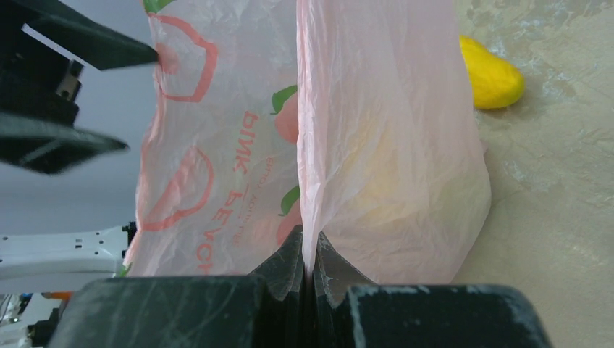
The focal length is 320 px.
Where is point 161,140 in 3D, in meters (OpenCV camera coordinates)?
(-0.111, -0.028, 0.228)

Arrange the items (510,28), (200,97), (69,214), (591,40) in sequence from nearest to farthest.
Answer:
(200,97)
(591,40)
(510,28)
(69,214)

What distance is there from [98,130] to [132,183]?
15.9 cm

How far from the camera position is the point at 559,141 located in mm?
274

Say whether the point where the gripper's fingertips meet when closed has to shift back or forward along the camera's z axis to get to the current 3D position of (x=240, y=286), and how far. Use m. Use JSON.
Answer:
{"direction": "back", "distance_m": 0.115}

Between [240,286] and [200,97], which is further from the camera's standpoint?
[200,97]

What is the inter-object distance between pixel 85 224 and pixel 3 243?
1.105 ft

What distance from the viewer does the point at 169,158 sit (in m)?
0.232

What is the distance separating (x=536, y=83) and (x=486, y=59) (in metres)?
0.055

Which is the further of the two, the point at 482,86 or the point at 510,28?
the point at 510,28

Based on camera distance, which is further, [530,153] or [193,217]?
[530,153]

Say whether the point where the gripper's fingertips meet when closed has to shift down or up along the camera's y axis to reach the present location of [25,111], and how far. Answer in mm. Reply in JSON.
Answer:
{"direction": "up", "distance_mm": 75}

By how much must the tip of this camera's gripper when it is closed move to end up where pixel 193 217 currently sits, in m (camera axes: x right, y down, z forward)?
(-0.088, 0.003, 0.089)

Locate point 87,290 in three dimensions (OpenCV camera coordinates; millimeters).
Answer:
(-24, 12, 33)

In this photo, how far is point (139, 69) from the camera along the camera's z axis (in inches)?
26.45

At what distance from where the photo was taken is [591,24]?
276 millimetres

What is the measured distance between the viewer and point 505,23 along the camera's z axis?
0.326m

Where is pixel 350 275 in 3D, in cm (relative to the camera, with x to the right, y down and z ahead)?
(1.0, 2.6, 8.5)

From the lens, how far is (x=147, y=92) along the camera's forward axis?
0.702 m

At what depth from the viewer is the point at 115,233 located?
521 millimetres

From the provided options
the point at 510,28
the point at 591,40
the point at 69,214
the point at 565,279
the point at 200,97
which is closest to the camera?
the point at 200,97

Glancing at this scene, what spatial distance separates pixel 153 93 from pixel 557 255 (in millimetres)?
768

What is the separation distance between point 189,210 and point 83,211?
0.684 metres

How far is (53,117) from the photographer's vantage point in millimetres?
241

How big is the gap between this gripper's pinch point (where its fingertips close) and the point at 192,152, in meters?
0.131

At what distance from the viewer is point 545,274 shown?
0.862 feet

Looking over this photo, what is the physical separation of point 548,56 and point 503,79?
61mm
